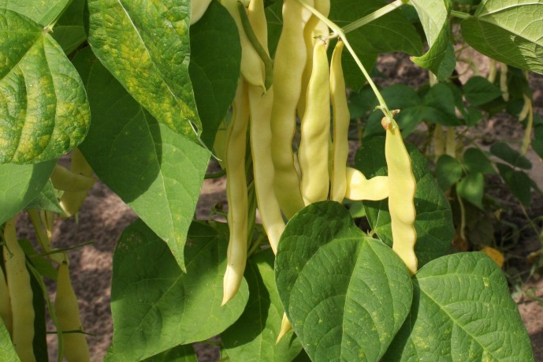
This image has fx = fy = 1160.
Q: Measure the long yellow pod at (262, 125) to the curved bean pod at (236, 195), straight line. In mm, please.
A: 48 mm
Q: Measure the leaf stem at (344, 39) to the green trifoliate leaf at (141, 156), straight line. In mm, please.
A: 128 mm
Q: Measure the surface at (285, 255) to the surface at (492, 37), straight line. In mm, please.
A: 189 mm
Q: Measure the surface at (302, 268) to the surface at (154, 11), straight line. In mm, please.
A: 181 mm
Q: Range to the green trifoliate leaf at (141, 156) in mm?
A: 628 mm
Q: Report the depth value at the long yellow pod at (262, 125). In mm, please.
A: 666 mm
